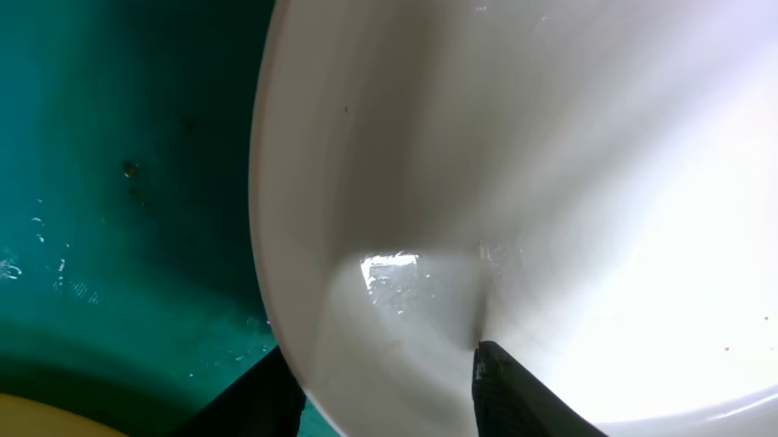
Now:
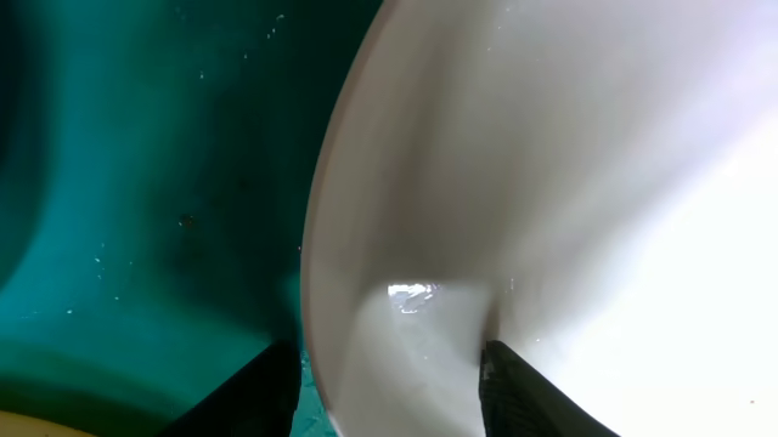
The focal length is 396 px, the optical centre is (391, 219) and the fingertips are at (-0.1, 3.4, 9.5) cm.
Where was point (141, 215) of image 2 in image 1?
[80, 164]
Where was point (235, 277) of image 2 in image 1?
[195, 235]
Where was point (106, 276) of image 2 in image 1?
[50, 235]
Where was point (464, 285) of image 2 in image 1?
[444, 250]
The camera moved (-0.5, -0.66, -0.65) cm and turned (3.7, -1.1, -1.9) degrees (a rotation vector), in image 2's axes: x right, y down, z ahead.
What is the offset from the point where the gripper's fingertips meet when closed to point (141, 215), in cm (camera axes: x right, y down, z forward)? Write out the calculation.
Match in image 1: (80, 164)
Lens distortion: small
With the camera's turn undone = (80, 164) rotated by (-3.7, 1.1, 1.9) degrees = (96, 181)
Parallax in x = 96 - 141 = -45 px
Pixels from centre = 96 - 391 = -295 px
Depth = (focal length * move right - pixels from centre * move ahead) / parallax = (396 * (-0.5) - (-295) * (-0.65)) / (-45) = (-198 - 191.75) / (-45) = -389.75 / (-45) = 8.7 cm
Right of the camera = (x - centre x) * depth / focal length = (141 - 391) * 8.7 / 396 = -5.5 cm
Down from the camera = (y - centre y) * depth / focal length = (215 - 219) * 8.7 / 396 = -0.1 cm
Offset = (right, down, depth) - fingertips = (-5.5, -0.1, 8.7) - (-0.1, 3.4, 9.5) = (-5.4, -3.5, -0.8) cm
Is that point where the fingertips would close? no
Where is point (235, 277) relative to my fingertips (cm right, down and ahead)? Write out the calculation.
Match in image 1: (195, 235)
Lens distortion: small
With the camera's turn undone = (195, 235) rotated by (-3.7, 1.1, 1.9) degrees = (203, 254)
Parallax in x = 203 - 235 = -32 px
Pixels from centre = 203 - 391 = -188 px
Depth = (focal length * move right - pixels from centre * move ahead) / parallax = (396 * (-0.5) - (-188) * (-0.65)) / (-32) = (-198 - 122.2) / (-32) = -320.2 / (-32) = 10.0 cm
Right of the camera = (x - centre x) * depth / focal length = (235 - 391) * 10.0 / 396 = -3.9 cm
Down from the camera = (y - centre y) * depth / focal length = (277 - 219) * 10.0 / 396 = 1.5 cm
Offset = (right, down, depth) - fingertips = (-3.9, 1.5, 10.0) - (-0.1, 3.4, 9.5) = (-3.8, -1.9, 0.5) cm
Is that point where the fingertips would close? maybe
